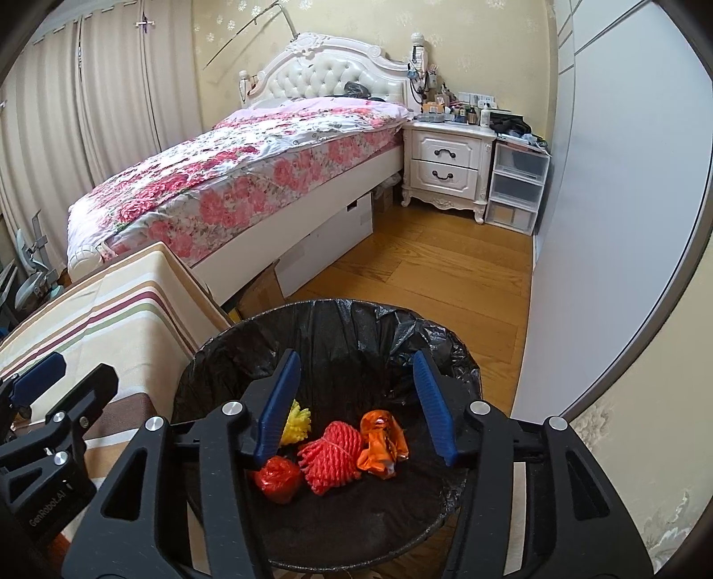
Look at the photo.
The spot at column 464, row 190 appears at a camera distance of 4.7 ft.
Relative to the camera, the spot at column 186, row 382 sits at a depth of 0.7 ft.
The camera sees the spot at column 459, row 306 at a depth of 3.5 ft.
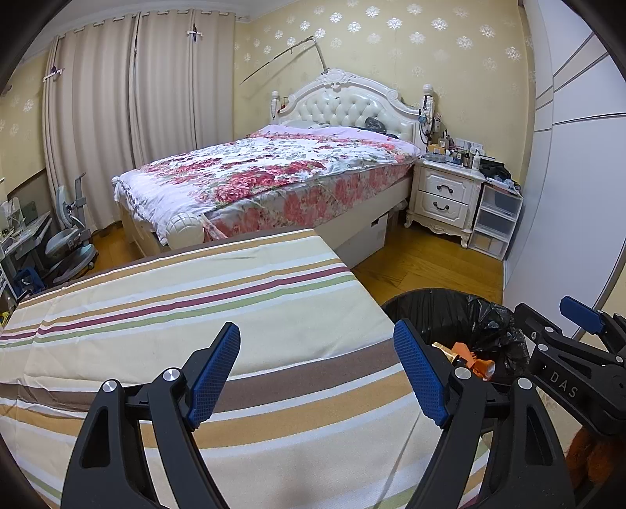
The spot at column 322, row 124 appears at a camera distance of 7.0 ft.
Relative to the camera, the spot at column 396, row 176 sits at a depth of 4.6 ft.
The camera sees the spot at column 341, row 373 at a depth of 0.6 ft.
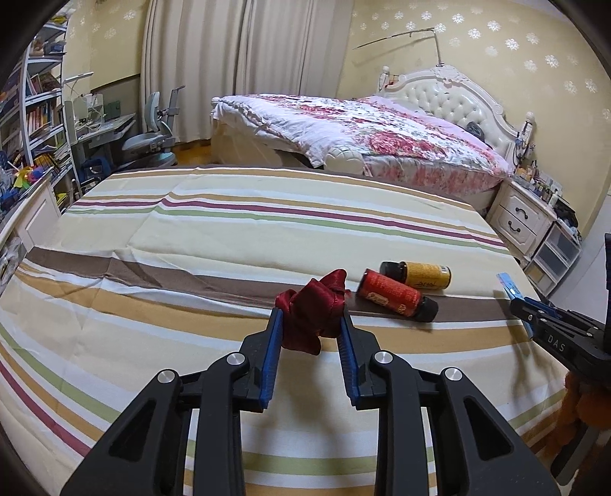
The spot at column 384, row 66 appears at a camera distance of 6.9 ft.
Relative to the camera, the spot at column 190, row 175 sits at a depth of 1.1 ft.
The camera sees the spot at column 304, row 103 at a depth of 3.7 ft.
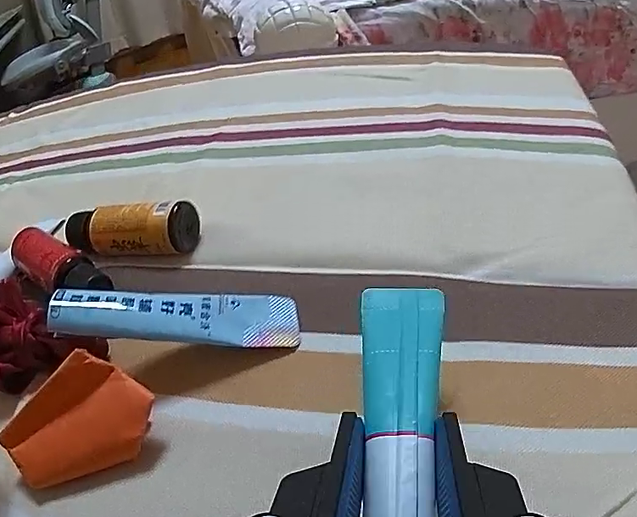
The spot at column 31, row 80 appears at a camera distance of 6.4 ft.
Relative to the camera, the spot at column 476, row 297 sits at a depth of 0.6 ft.
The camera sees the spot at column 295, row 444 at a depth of 0.5 ft.
